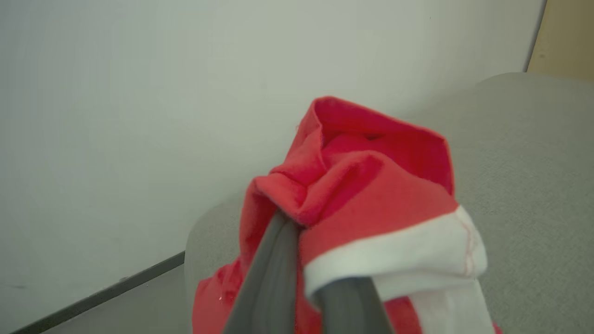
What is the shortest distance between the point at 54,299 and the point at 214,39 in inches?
34.92

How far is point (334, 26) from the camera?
64.2cm

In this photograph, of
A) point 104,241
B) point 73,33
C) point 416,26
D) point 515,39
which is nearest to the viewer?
point 73,33

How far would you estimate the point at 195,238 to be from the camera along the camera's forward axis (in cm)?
40.1

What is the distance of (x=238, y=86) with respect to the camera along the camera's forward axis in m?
0.611

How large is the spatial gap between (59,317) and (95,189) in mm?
491

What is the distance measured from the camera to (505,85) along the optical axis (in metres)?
0.606

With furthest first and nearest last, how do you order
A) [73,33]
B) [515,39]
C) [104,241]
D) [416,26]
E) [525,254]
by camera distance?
[515,39], [416,26], [104,241], [73,33], [525,254]

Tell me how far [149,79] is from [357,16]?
0.579 meters

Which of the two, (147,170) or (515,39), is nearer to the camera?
(147,170)

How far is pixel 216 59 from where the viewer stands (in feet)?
1.823

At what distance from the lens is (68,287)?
652 mm

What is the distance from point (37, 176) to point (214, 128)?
412 mm

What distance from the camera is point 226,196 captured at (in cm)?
76.2

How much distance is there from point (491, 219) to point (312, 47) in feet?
1.891

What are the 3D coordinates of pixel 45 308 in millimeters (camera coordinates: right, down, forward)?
(-757, 432, 645)

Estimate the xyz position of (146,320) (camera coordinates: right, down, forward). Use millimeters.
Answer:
(-431, 450, 648)

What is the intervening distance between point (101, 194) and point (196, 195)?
237 mm

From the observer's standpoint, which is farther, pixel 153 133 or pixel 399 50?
pixel 399 50

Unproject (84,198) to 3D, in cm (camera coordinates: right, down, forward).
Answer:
(-53.6, 8.4, 56.7)

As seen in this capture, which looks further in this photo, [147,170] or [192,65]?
[147,170]

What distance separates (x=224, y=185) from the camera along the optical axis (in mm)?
740

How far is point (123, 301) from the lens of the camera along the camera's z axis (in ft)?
2.325
